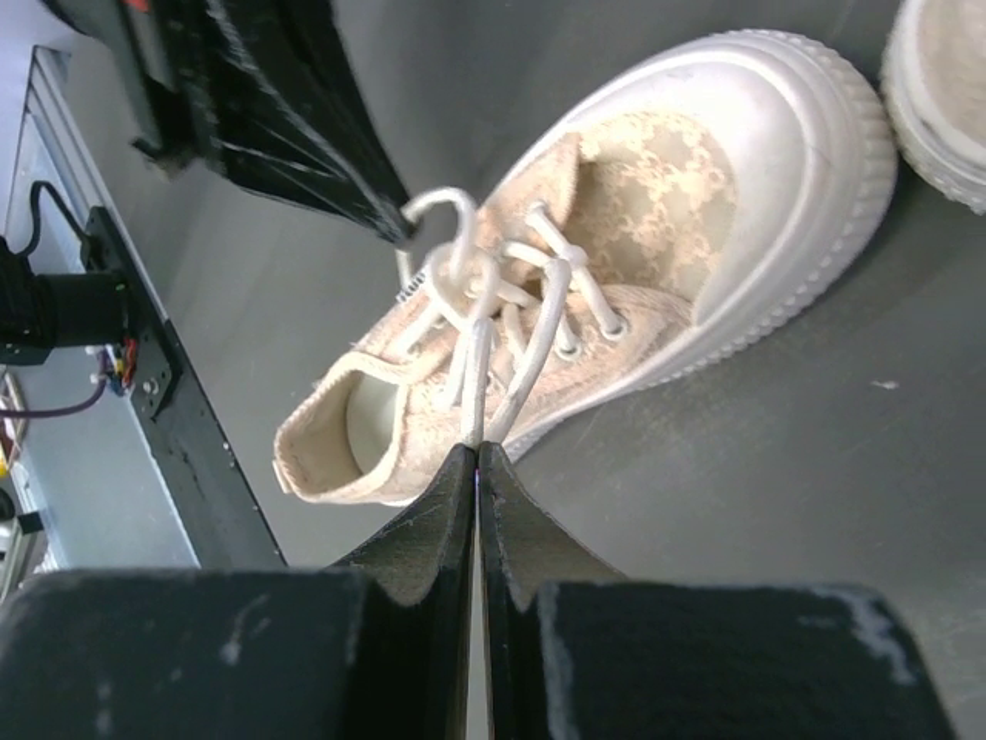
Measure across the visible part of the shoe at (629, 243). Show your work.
Physical size ≈ 24.0 cm
Edges: (275, 456), (876, 95)
Apparent size = √((876 − 275)² + (456 − 95)²) = 701 px
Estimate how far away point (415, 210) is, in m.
0.247
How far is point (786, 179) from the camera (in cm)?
15.5
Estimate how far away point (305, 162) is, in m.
0.231
